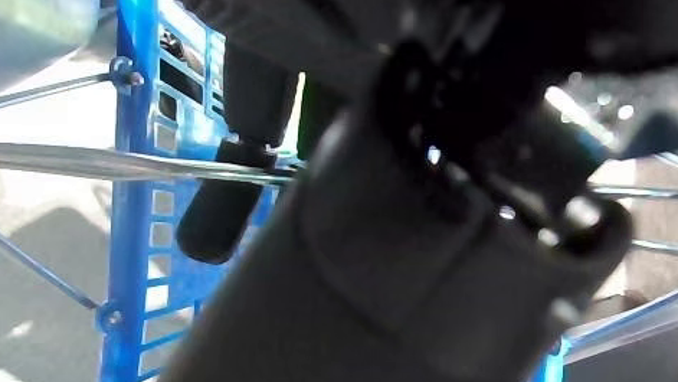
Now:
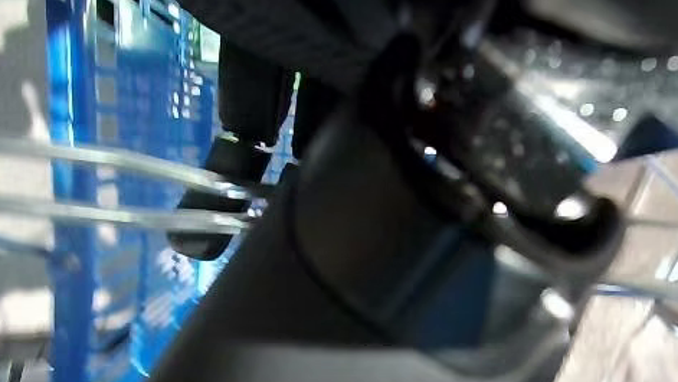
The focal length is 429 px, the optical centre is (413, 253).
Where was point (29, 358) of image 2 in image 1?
out of view
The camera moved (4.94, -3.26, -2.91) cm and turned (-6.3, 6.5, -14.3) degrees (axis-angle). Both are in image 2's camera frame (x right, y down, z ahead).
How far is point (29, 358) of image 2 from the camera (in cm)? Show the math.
In image 1: out of view, so can't triangulate
Depth by eye: about 48.5 cm
